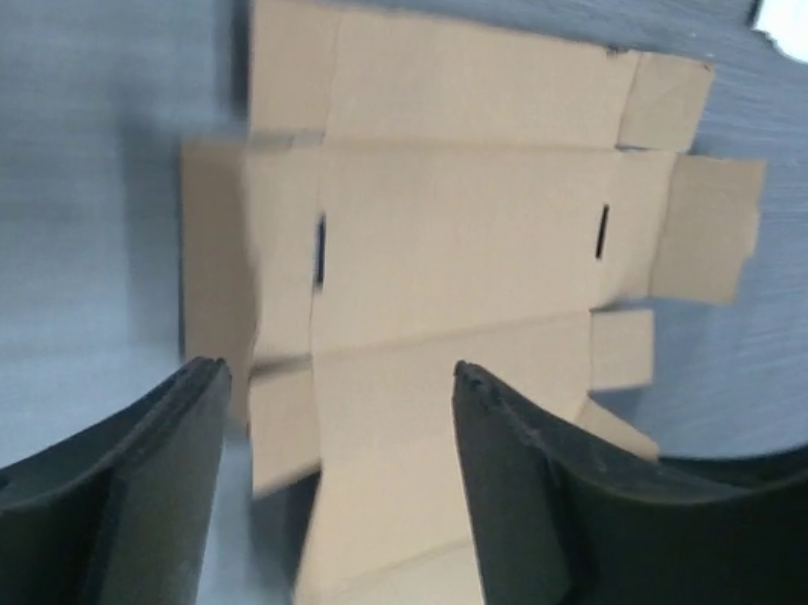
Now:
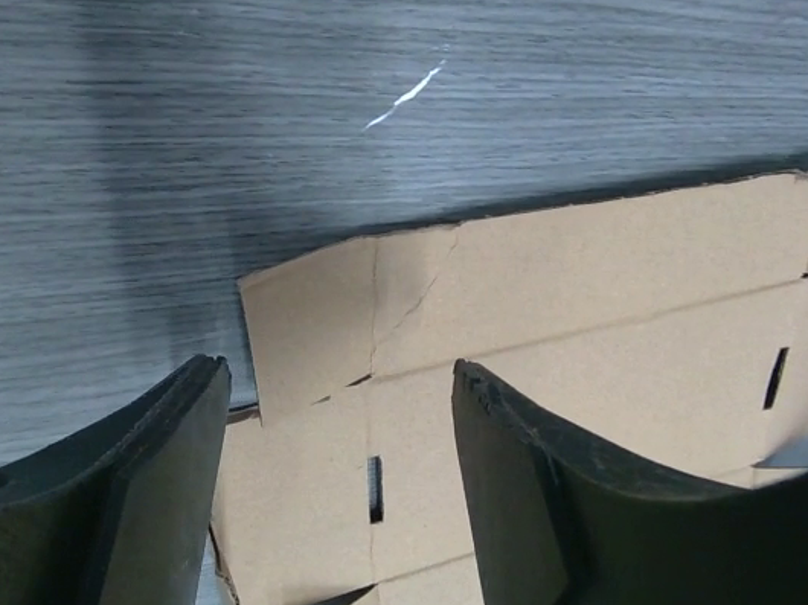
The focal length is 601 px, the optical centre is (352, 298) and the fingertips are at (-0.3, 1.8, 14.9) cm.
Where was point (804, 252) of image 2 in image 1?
[615, 123]
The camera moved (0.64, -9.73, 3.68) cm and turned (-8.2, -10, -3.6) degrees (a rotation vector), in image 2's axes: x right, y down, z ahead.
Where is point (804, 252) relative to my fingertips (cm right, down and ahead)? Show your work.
Match in image 1: (615, 123)
Lens distortion: small
With the camera's turn undone = (615, 123) rotated by (8.2, 10, 3.6) degrees = (788, 24)
Disparity in y = 24 − 252 = -228 px
Pixels from centre = 24 − 298 = -274 px
Depth = (focal length × move down − pixels from centre × move ahead) ÷ disparity = (601 × (-9.73) − (-274) × 3.68) ÷ (-228) = (-5847.73 − (-1008.32)) ÷ (-228) = -4839.41 ÷ (-228) = 21.2 cm
Right of the camera ≈ 16.2 cm
Down from the camera ≈ -1.7 cm
From the fingertips = (right, down, depth) − fingertips = (16.2, -1.7, 21.2) − (-0.3, 1.8, 14.9) = (16.5, -3.5, 6.3) cm
Between the fingers? no
